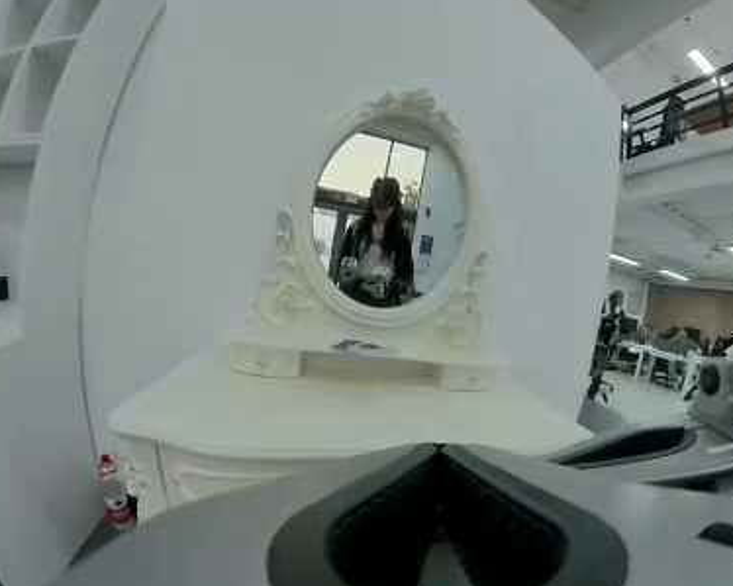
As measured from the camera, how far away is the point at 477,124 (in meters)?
0.83

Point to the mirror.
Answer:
(389,216)

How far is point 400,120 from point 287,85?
1.218ft

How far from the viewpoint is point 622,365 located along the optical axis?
4.57m

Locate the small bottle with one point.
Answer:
(116, 492)

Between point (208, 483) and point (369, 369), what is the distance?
0.47 m

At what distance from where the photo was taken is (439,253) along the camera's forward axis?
88.9 cm

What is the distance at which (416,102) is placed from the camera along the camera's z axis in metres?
0.77

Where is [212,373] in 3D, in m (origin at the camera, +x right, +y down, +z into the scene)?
(-0.380, 0.191, 0.706)

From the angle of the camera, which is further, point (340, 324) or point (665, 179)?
point (665, 179)

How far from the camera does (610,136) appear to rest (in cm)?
88.7

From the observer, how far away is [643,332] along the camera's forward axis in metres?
4.52

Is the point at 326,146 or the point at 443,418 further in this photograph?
the point at 326,146

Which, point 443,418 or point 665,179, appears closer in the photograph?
point 443,418

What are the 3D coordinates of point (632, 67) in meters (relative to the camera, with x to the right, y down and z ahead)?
(3.790, -3.611, 2.675)

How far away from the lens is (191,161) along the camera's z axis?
0.84m

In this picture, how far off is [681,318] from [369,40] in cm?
750.3

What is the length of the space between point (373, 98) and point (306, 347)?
0.73m

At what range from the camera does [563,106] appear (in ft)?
2.80
